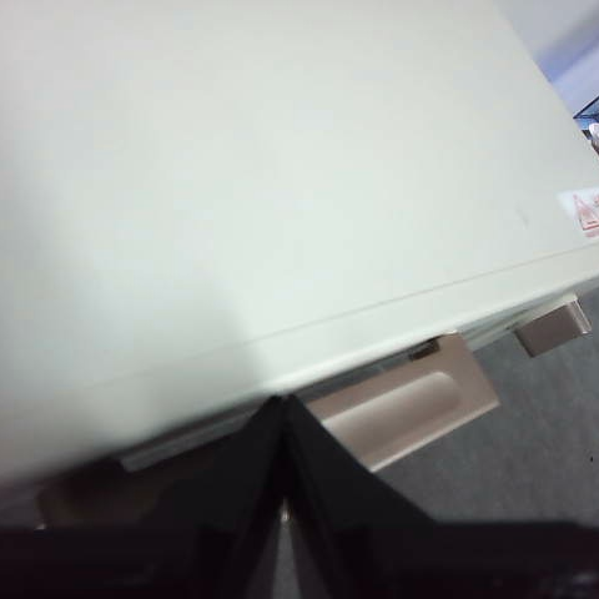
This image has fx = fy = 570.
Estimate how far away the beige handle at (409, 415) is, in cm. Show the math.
Real size ≈ 2.4 cm
Edges: (387, 371), (424, 445)
Size in pixels = √((424 − 387)² + (445 − 371)²) = 83 px
Depth = focal length × real size ÷ size in pixels = 570 × 2.4 ÷ 83 = 16.5 cm
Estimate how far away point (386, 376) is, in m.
0.17
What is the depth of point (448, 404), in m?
0.18
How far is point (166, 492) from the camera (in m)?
0.09
